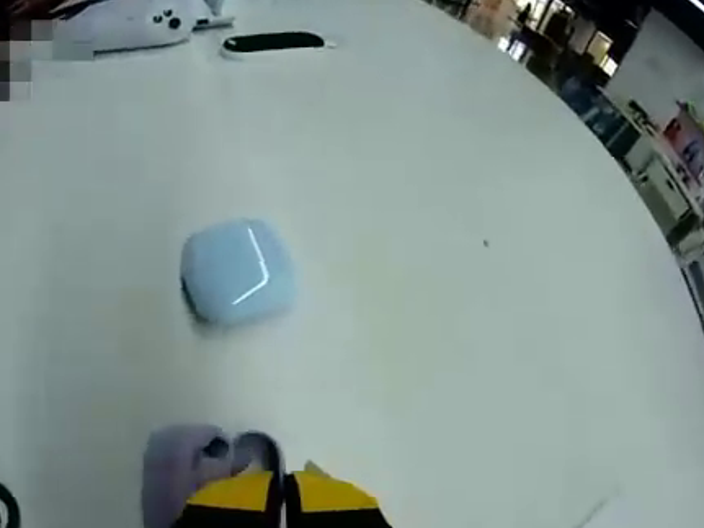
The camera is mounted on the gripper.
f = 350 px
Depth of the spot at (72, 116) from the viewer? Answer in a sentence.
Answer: From the lens, the spot at (72, 116) is about 20.5 cm away.
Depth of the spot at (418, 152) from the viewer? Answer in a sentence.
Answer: From the lens, the spot at (418, 152) is about 27.2 cm away.
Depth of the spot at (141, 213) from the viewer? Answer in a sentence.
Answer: From the lens, the spot at (141, 213) is about 17.0 cm away.
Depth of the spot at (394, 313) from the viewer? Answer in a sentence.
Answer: From the lens, the spot at (394, 313) is about 18.0 cm away.
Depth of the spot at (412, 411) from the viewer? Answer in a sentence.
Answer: From the lens, the spot at (412, 411) is about 15.4 cm away.
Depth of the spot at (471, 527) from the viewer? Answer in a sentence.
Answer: From the lens, the spot at (471, 527) is about 12.8 cm away.
